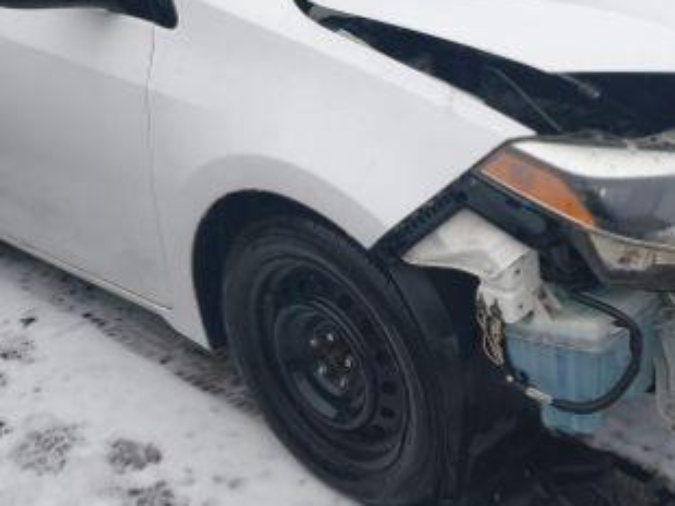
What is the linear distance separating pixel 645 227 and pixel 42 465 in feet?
5.77

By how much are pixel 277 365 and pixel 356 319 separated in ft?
1.22

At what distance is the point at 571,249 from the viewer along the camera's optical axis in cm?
241

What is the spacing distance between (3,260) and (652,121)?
2555mm

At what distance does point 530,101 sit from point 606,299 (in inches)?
16.7

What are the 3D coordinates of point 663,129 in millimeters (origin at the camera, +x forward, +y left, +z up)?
(2555, -674, 254)

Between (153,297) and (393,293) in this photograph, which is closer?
(393,293)

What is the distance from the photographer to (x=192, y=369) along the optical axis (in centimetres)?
361

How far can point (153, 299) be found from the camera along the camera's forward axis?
3299 mm

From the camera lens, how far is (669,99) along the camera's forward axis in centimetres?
262

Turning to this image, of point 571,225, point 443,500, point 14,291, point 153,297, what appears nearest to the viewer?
point 571,225

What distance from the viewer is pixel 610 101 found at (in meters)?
2.57

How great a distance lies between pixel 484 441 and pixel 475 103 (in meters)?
0.74

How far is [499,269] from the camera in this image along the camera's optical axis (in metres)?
2.36

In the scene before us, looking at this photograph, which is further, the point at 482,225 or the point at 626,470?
the point at 626,470

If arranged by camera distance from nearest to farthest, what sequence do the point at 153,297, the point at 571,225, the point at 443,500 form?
1. the point at 571,225
2. the point at 443,500
3. the point at 153,297

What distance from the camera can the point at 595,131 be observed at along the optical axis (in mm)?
2508

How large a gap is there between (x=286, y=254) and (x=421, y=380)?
42 cm

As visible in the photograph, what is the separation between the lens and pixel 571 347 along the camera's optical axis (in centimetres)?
237

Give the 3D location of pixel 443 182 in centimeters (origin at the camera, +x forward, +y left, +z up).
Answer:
(242, -21, 14)

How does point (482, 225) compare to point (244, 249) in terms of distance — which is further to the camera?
point (244, 249)

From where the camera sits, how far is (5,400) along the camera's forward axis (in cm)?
357

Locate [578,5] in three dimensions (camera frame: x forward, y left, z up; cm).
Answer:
(250, -49, 50)
